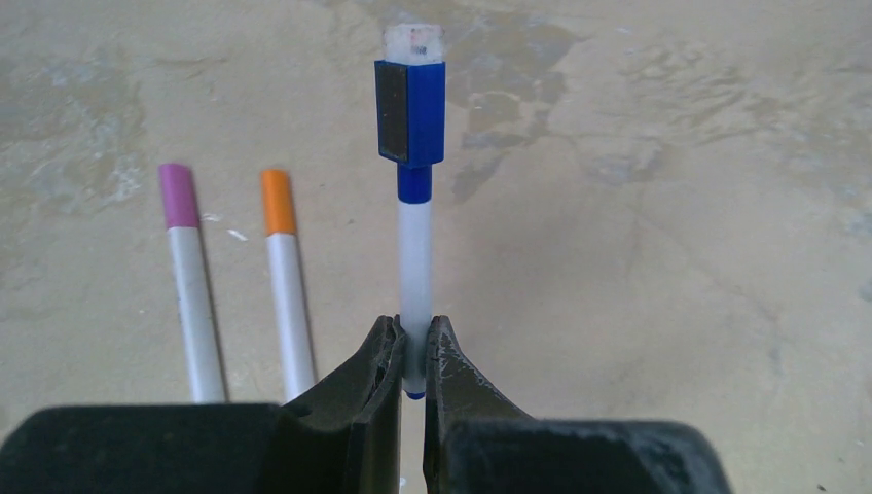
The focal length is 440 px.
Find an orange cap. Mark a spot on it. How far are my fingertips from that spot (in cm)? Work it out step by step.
Where the fingertips would meet: at (420, 323), depth ≈ 14.8 cm
Orange cap: at (274, 177), depth ≈ 20.9 cm
Ahead = object depth − fingertip depth = 20.9 − 14.8 = 6.1 cm
Right of the fingertips ≈ -7.2 cm
Down from the fingertips ≈ -5.9 cm
Distance = √(ahead² + right² + down²) = √(6.1² + (-7.2)² + (-5.9)²) = 11.1 cm
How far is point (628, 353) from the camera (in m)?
0.225
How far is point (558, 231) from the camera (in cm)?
22.9
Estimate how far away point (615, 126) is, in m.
0.240
